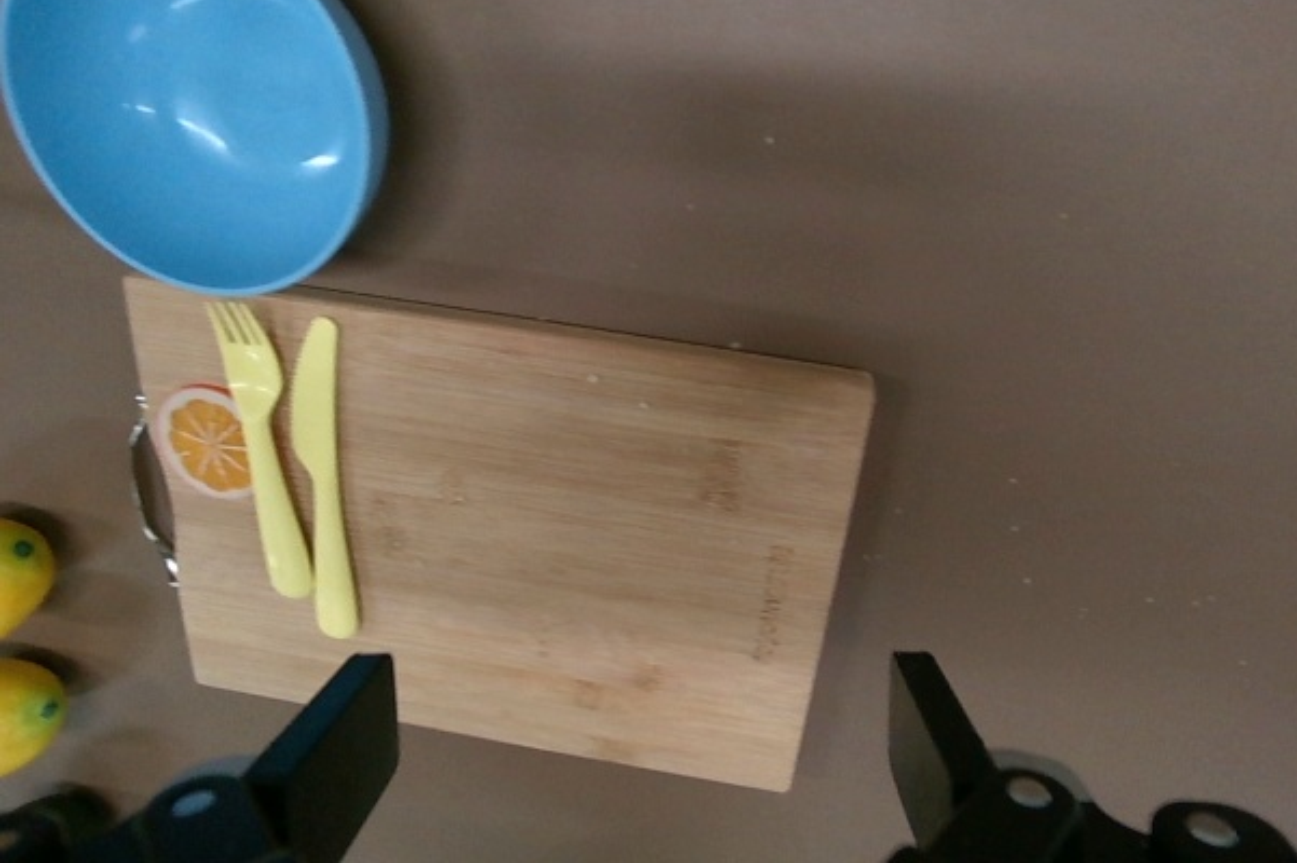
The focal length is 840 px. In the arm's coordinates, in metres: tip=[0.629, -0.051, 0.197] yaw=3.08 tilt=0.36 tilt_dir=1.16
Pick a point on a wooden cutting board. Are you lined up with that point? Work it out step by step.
Wooden cutting board: at (596, 518)
Where the gripper would land: (734, 303)
Gap right in the image: about -0.061 m
Gap up in the image: about -0.099 m
Image right, in the arm's axes = (cos(yaw), sin(yaw)) = (cos(3.08), sin(3.08)) = (-0.998, 0.062)
Image up, in the arm's axes = (-sin(yaw), cos(yaw)) = (-0.062, -0.998)
Move = gap right * image right + gap up * image up = -0.061 * (-0.998, 0.062) + (-0.099) * (-0.062, -0.998) = (0.067, 0.095) m
Goal = tip + move = (0.629, -0.051) + (0.067, 0.095) = (0.696, 0.044) m
Distance to move = sqrt(0.067^2 + 0.095^2) = 0.116 m
Lined up (within 0.02 m)? 0.116 >= 0.02, so no
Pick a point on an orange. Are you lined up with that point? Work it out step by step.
Orange: at (199, 436)
Where the gripper would land: (734, 303)
Gap right in the image: about -0.246 m
Gap up in the image: about -0.065 m
Image right, in the arm's axes = (cos(yaw), sin(yaw)) = (cos(3.08), sin(3.08)) = (-0.998, 0.062)
Image up, in the arm's axes = (-sin(yaw), cos(yaw)) = (-0.062, -0.998)
Move = gap right * image right + gap up * image up = -0.246 * (-0.998, 0.062) + (-0.065) * (-0.062, -0.998) = (0.250, 0.050) m
Goal = tip + move = (0.629, -0.051) + (0.250, 0.050) = (0.879, -0.001) m
Distance to move = sqrt(0.250^2 + 0.050^2) = 0.255 m
Lined up (within 0.02 m)? 0.255 >= 0.02, so no
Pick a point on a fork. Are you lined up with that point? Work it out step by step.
Fork: at (247, 350)
Where the gripper would land: (734, 303)
Gap right in the image: about -0.211 m
Gap up in the image: about -0.020 m
Image right, in the arm's axes = (cos(yaw), sin(yaw)) = (cos(3.08), sin(3.08)) = (-0.998, 0.062)
Image up, in the arm's axes = (-sin(yaw), cos(yaw)) = (-0.062, -0.998)
Move = gap right * image right + gap up * image up = -0.211 * (-0.998, 0.062) + (-0.020) * (-0.062, -0.998) = (0.212, 0.007) m
Goal = tip + move = (0.629, -0.051) + (0.212, 0.007) = (0.841, -0.044) m
Distance to move = sqrt(0.212^2 + 0.007^2) = 0.212 m
Lined up (within 0.02 m)? 0.212 >= 0.02, so no
